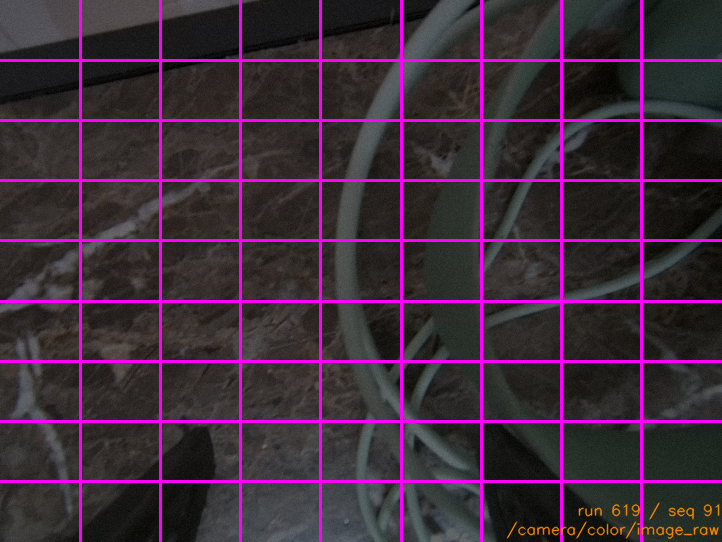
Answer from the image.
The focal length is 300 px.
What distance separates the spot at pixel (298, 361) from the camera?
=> Approximately 4.9 inches
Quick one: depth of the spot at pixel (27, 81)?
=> Approximately 4.8 inches
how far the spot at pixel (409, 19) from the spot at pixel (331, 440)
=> Approximately 6.6 inches
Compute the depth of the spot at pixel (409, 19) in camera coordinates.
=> Approximately 5.1 inches
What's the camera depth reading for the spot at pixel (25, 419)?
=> Approximately 4.7 inches
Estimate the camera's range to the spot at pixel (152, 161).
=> Approximately 4.8 inches
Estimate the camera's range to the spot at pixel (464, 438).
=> Approximately 5.1 inches
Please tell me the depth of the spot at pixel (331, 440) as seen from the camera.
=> Approximately 4.9 inches
